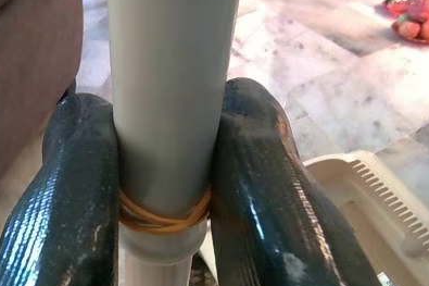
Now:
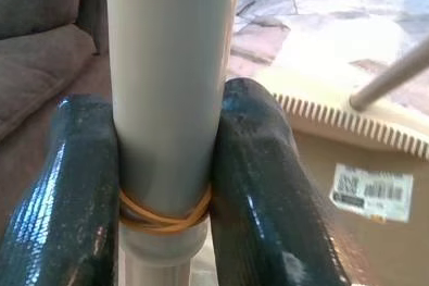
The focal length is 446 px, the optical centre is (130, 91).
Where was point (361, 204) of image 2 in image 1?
hidden
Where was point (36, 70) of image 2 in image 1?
out of view
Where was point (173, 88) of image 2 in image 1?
moved
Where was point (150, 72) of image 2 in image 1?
moved
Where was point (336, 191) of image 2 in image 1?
hidden
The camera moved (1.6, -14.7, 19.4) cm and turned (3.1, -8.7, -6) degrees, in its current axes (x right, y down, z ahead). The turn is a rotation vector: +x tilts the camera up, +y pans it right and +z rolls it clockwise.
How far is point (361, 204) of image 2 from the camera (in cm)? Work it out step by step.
In image 1: hidden, so can't triangulate
Depth ≈ 44.8 cm
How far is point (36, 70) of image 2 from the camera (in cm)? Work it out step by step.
In image 1: out of view, so can't triangulate
Depth ≈ 72.2 cm
